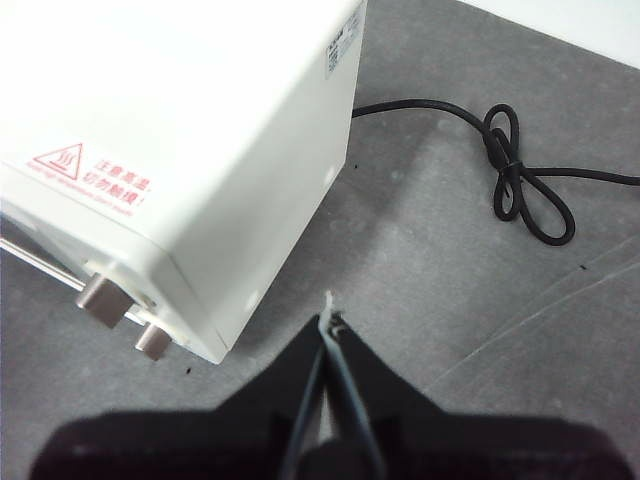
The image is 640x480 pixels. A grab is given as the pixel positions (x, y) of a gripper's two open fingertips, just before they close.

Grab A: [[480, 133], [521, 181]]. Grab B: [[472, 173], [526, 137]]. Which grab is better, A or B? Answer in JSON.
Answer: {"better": "B", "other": "too_narrow"}

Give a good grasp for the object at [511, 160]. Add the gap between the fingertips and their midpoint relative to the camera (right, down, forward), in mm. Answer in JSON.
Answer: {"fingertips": [[468, 171], [530, 147]], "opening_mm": 74, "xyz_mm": [168, -77, 441]}

